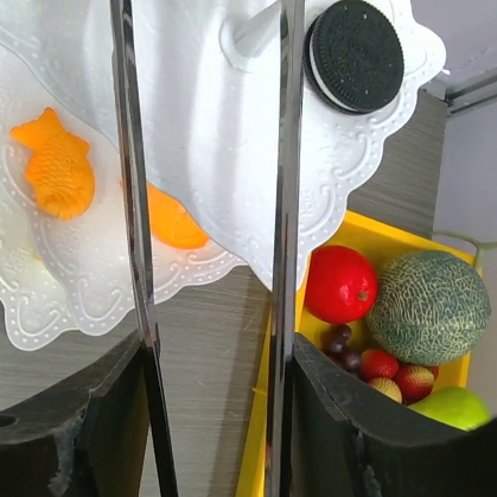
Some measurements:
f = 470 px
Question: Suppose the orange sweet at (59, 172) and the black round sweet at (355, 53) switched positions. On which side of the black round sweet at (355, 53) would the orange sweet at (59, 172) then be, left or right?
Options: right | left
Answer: right

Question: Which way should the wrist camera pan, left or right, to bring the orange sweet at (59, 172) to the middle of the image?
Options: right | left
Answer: left

